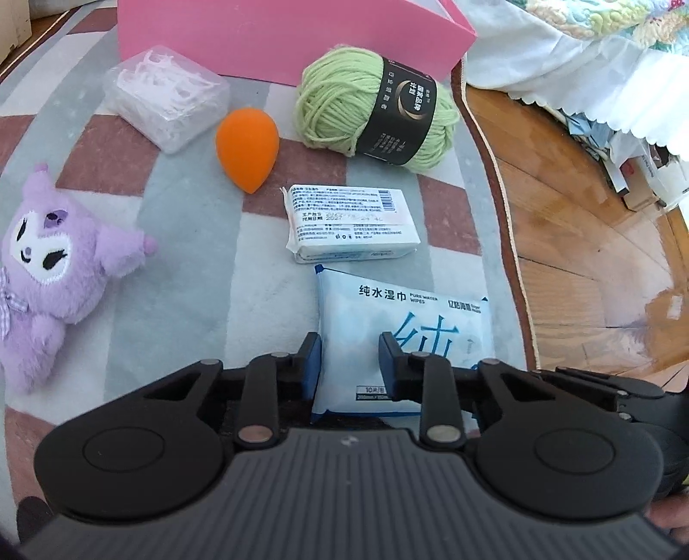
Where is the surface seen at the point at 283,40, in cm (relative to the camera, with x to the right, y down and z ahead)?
(-4.7, -17.6, 20.5)

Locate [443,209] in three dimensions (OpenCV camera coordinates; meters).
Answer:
(0.085, -0.048, 0.265)

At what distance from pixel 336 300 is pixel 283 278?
47 mm

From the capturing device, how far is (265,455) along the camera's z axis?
0.053 m

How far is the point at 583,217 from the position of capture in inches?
16.15

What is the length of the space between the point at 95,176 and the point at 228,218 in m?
0.103

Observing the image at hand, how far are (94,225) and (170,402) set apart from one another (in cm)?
10.8

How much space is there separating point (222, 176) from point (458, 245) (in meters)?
0.189

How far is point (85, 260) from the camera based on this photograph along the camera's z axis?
0.372 ft

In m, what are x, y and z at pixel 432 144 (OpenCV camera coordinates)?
(0.063, -0.086, 0.213)

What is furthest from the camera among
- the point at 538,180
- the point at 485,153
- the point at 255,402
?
the point at 538,180

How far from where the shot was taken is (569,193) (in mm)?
417

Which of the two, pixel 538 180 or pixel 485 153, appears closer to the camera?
pixel 485 153

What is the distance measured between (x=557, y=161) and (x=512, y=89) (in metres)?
0.154

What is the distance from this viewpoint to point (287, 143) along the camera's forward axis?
22.9cm

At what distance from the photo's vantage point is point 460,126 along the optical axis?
1.113 ft

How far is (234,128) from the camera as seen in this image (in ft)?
0.583

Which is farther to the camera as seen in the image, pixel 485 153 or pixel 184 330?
pixel 485 153

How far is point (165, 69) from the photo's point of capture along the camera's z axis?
18.3cm

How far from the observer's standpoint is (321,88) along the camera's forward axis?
0.612 feet

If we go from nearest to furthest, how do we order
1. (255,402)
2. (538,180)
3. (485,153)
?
(255,402) < (485,153) < (538,180)

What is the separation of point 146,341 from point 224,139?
0.417ft

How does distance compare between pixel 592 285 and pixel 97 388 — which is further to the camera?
pixel 592 285
